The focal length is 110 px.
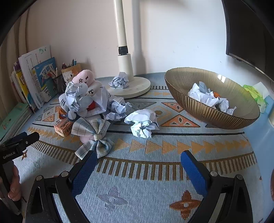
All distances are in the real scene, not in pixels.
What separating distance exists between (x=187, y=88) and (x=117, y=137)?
0.247 m

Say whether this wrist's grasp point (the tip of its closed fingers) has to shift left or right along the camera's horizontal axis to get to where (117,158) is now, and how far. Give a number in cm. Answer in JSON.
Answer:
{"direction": "left", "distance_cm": 3.4}

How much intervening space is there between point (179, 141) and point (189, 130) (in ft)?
0.124

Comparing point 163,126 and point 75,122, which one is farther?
point 163,126

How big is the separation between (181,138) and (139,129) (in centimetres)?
8.3

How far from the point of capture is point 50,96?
0.354 metres

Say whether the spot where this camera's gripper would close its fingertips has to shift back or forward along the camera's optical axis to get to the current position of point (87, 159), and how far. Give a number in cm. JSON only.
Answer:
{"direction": "back", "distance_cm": 4.5}

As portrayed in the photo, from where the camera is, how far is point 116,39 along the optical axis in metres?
0.314

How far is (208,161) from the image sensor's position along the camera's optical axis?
14.1 cm

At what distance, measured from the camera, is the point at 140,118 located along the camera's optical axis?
0.565 ft

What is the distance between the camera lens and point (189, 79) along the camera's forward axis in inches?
11.67

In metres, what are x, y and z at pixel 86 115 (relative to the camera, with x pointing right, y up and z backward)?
(-0.104, 0.010, -0.194)

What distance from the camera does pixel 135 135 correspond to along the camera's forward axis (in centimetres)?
19.3

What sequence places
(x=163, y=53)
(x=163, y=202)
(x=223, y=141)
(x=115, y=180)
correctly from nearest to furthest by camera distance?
(x=163, y=202) < (x=115, y=180) < (x=223, y=141) < (x=163, y=53)

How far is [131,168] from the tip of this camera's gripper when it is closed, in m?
0.045

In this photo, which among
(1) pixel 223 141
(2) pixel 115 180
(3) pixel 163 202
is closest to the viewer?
(3) pixel 163 202

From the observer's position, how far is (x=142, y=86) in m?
0.323

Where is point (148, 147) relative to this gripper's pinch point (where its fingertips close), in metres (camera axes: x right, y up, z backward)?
(0.017, -0.011, -0.050)

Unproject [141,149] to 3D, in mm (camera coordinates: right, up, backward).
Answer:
(6, -50, -176)

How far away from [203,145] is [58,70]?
0.571 metres

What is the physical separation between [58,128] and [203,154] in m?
0.303

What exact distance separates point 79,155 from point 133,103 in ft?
0.620

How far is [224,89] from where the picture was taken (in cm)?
24.8

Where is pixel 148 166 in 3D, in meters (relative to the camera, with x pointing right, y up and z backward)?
(0.016, -0.071, -0.152)

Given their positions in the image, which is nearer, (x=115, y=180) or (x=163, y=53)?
(x=115, y=180)

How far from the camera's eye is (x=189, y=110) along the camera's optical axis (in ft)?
0.594

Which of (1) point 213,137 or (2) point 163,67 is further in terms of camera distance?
(2) point 163,67
